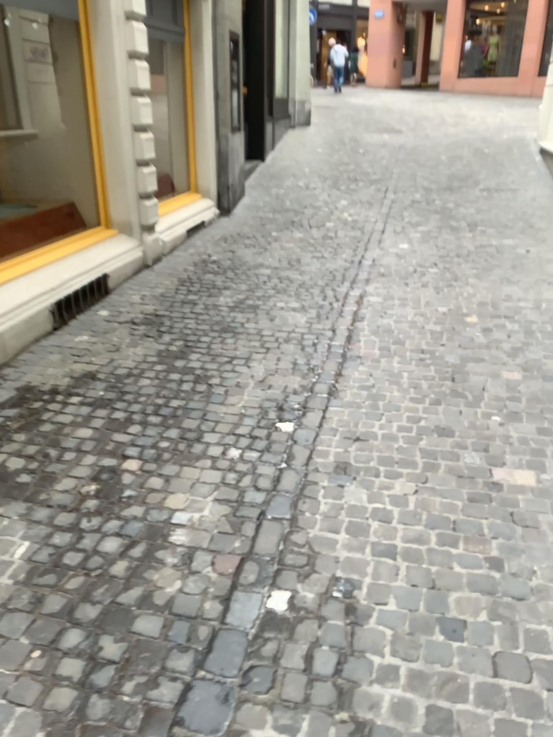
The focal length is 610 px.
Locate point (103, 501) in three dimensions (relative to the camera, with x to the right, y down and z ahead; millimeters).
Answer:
(-723, 592, 2551)

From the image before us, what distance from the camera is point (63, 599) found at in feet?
6.74

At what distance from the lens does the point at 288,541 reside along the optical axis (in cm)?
233

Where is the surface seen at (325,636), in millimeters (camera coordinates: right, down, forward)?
(159, 873, 1916)

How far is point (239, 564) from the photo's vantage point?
2215 mm

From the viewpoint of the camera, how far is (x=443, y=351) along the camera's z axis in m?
3.90

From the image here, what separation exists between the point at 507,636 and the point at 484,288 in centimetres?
344

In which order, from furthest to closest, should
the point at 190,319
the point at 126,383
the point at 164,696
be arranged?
the point at 190,319 → the point at 126,383 → the point at 164,696

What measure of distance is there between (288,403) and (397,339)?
1.12 metres

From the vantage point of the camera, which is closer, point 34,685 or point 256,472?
point 34,685

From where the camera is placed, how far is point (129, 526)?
2.40 meters

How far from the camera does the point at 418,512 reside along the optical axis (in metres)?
2.47

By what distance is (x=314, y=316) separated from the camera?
4.43 meters

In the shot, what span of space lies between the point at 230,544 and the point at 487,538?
0.98 meters

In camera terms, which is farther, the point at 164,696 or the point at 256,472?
the point at 256,472

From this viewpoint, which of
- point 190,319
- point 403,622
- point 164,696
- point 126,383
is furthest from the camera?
point 190,319

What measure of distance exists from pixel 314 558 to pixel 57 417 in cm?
166

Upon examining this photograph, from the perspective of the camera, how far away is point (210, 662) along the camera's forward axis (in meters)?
1.84

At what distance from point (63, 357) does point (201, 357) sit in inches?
35.1

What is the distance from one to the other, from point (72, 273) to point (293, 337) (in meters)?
1.82

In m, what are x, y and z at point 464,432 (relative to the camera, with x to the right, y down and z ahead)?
(0.94, 0.36, 3.03)

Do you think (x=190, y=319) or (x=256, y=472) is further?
(x=190, y=319)

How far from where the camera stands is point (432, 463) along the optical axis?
278 centimetres
